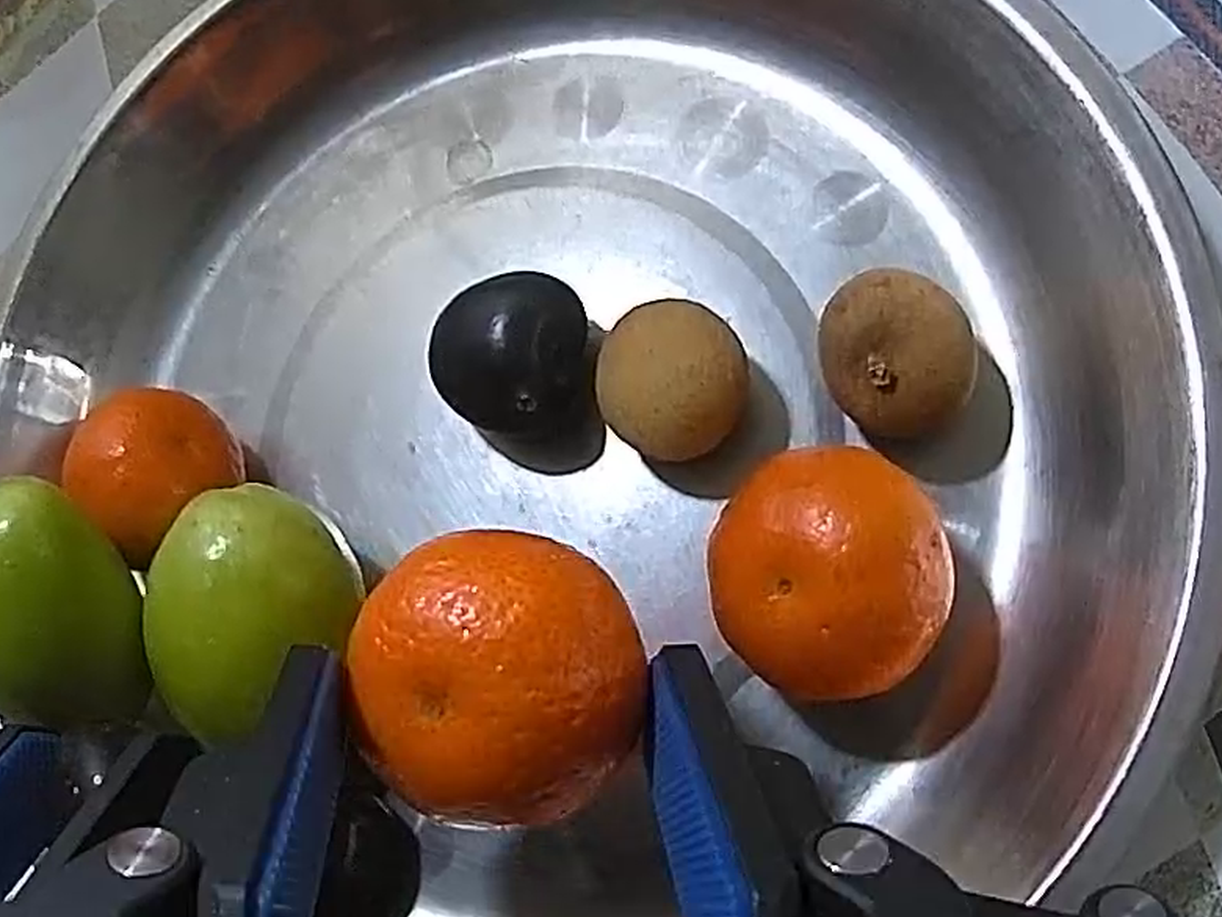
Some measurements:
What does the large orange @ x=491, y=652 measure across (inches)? 1.5 in
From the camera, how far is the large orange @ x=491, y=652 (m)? 0.110 m
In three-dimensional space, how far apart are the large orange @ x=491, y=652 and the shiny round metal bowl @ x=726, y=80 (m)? 0.126 m
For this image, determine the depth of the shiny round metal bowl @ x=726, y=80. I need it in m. 0.178 m
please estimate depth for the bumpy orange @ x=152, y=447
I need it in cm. 17.2 cm
